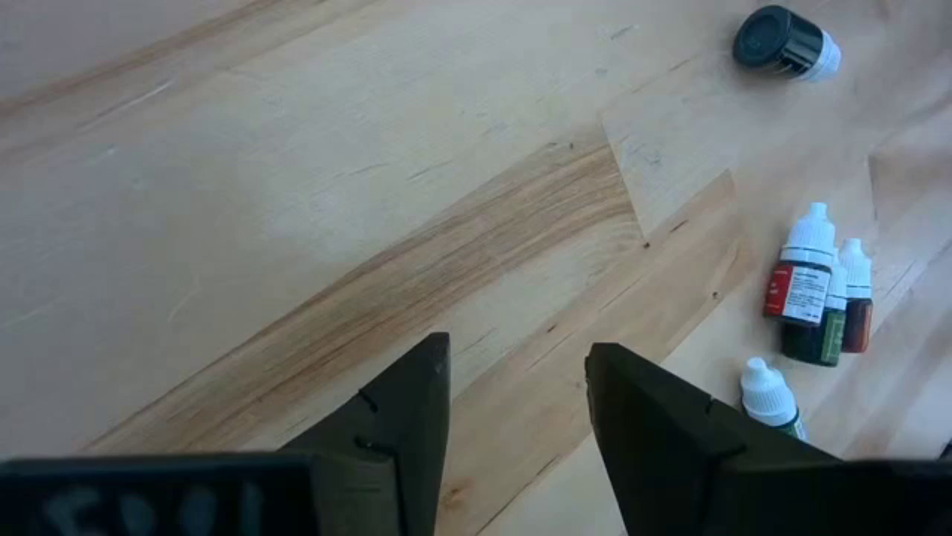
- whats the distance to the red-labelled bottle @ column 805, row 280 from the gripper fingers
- 13 centimetres
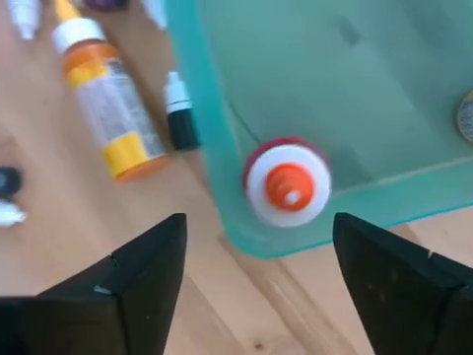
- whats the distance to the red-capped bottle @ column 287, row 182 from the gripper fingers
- 2 centimetres
